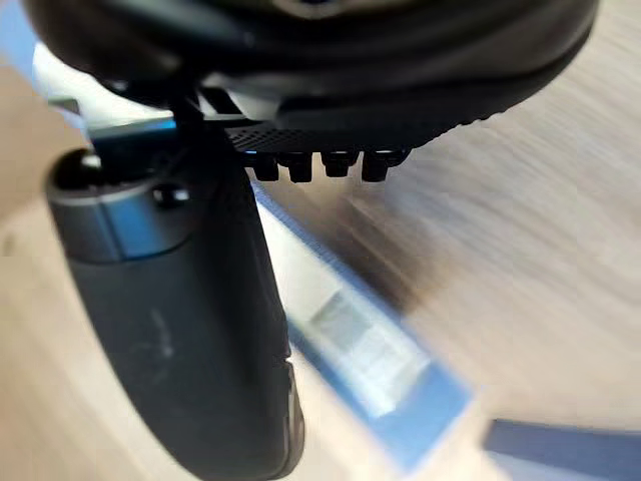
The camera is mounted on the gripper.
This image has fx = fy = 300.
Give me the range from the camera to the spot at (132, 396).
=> It's about 6.2cm away.
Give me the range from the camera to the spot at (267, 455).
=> It's about 7.9cm away.
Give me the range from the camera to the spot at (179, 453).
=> It's about 7.2cm away.
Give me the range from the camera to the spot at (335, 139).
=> It's about 6.8cm away.
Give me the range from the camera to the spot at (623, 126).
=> It's about 10.3cm away.
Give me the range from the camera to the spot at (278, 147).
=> It's about 7.0cm away.
